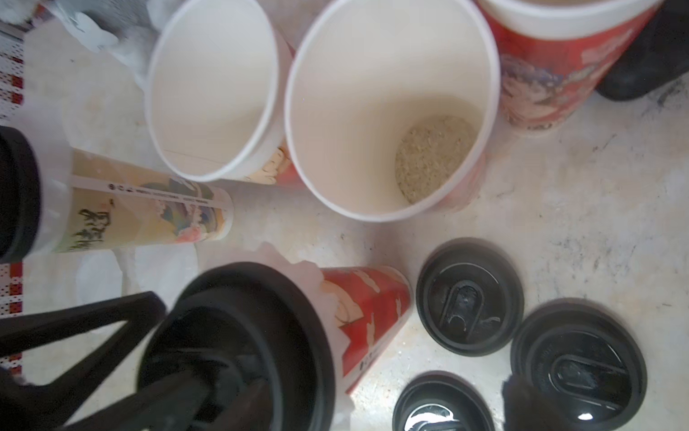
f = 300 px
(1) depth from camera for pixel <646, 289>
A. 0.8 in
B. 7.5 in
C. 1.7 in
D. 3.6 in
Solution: B.
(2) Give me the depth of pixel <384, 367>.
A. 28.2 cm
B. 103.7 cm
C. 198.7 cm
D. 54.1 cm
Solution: A.
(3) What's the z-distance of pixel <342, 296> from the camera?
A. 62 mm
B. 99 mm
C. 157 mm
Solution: C.
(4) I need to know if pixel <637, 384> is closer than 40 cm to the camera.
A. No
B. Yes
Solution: B.
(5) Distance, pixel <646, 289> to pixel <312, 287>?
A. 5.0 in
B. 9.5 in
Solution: B.
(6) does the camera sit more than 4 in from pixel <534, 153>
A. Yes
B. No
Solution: A.
